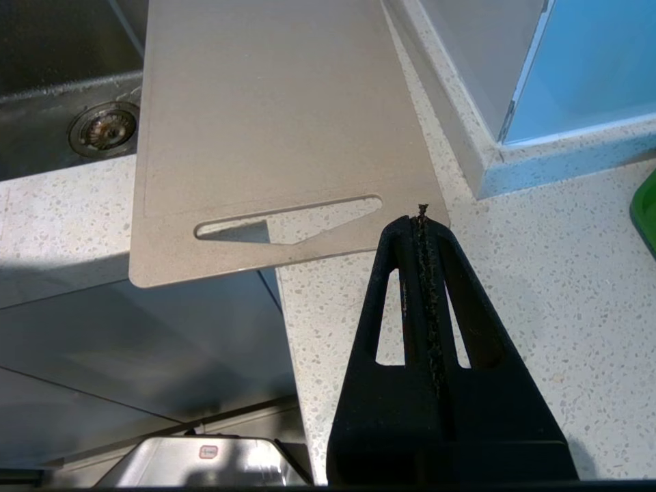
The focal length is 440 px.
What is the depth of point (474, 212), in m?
0.359
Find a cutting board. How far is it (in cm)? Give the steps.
Position in the image: (279, 128)
Edges: (139, 143), (425, 143)
Size in pixels = 425 − 139 = 286 px
Actual size ≈ 25.5 cm
Distance from the camera = focal length × actual size ÷ size in pixels = 440 × 25.5 ÷ 286 = 39.2 cm
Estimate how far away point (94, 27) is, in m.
0.669
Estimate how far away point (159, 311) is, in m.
0.441
